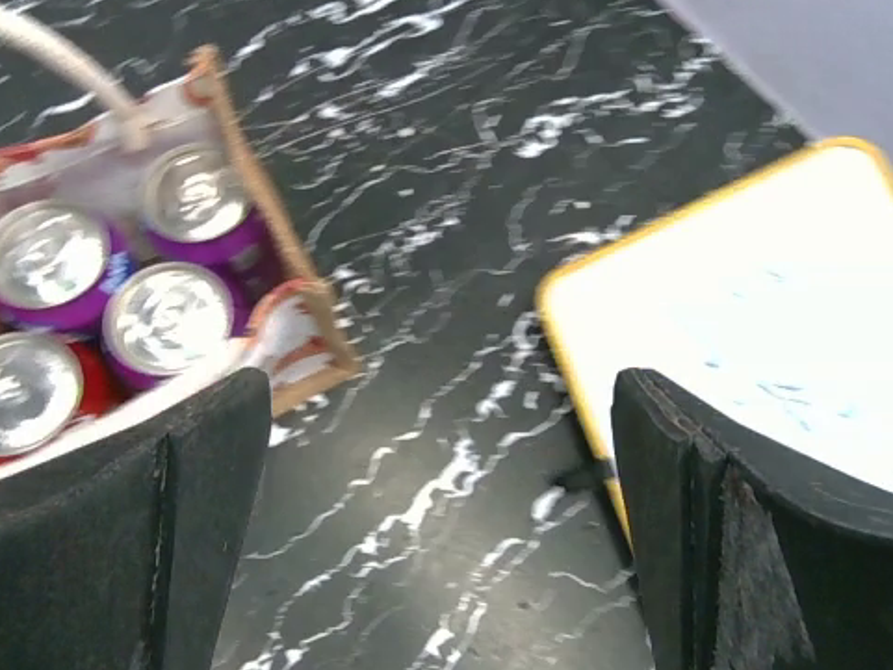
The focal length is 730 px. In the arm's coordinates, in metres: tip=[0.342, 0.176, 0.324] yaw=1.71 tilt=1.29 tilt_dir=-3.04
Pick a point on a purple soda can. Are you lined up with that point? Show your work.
Purple soda can: at (54, 262)
Going straight down, the gripper lands at: (383, 533)
Error right in the image ~ -0.160 m
Error up in the image ~ 0.106 m
Image right, in the arm's axes = (cos(yaw), sin(yaw)) = (cos(1.71), sin(1.71)) = (-0.139, 0.990)
Image up, in the arm's axes = (-sin(yaw), cos(yaw)) = (-0.990, -0.139)
Move = error right * image right + error up * image up = -0.160 * (-0.139, 0.990) + 0.106 * (-0.990, -0.139) = (-0.083, -0.173) m
New position = tip + move = (0.342, 0.176) + (-0.083, -0.173) = (0.259, 0.003) m
Length of the move = sqrt((-0.083)**2 + (-0.173)**2) = 0.192 m
Lined up (within 0.02 m)? 0.192 >= 0.02, so no
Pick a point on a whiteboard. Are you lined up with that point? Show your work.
Whiteboard: at (791, 296)
Going straight down, the gripper lands at: (383, 533)
Error right in the image ~ 0.216 m
Error up in the image ~ 0.116 m
Image right, in the arm's axes = (cos(yaw), sin(yaw)) = (cos(1.71), sin(1.71)) = (-0.139, 0.990)
Image up, in the arm's axes = (-sin(yaw), cos(yaw)) = (-0.990, -0.139)
Move = error right * image right + error up * image up = 0.216 * (-0.139, 0.990) + 0.116 * (-0.990, -0.139) = (-0.145, 0.198) m
New position = tip + move = (0.342, 0.176) + (-0.145, 0.198) = (0.197, 0.374) m
Length of the move = sqrt((-0.145)**2 + 0.198**2) = 0.245 m
Lined up (within 0.02 m)? 0.245 >= 0.02, so no
